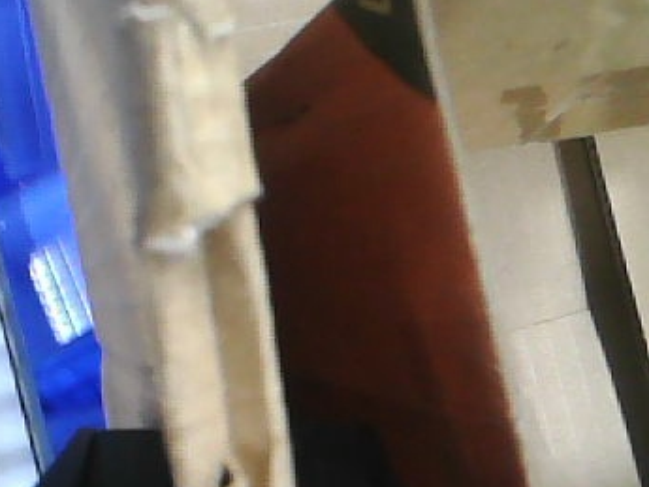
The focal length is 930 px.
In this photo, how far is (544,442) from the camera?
1.019ft

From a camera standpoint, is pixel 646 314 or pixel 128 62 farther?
pixel 646 314

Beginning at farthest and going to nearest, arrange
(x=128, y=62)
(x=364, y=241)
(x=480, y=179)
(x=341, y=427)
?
(x=480, y=179) > (x=364, y=241) > (x=341, y=427) > (x=128, y=62)

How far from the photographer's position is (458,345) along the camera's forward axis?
11.8cm

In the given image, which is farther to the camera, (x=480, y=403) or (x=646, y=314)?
(x=646, y=314)

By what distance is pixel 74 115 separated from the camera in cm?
11.1

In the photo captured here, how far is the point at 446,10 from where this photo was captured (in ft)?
0.43

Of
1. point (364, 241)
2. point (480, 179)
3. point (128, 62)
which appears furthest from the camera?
point (480, 179)

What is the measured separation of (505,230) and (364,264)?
0.17 m

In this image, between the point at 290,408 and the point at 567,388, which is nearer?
the point at 290,408

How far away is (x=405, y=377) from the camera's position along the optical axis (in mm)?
132

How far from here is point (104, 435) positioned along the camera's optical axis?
10.1 cm

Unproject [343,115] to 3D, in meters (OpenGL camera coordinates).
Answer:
(0.003, 0.018, -0.132)

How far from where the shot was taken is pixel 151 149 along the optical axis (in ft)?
0.25

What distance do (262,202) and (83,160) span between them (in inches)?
2.31

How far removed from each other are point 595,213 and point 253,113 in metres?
0.18

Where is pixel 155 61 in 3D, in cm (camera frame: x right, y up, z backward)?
(-1.4, 1.5, -7.3)

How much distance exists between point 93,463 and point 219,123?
42 mm

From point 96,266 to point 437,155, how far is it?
0.05 metres

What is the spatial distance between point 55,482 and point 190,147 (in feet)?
0.13

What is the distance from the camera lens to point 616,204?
12.35 inches

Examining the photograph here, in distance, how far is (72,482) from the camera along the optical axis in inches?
3.63

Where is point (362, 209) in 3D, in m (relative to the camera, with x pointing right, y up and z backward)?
(0.005, 0.005, -0.135)
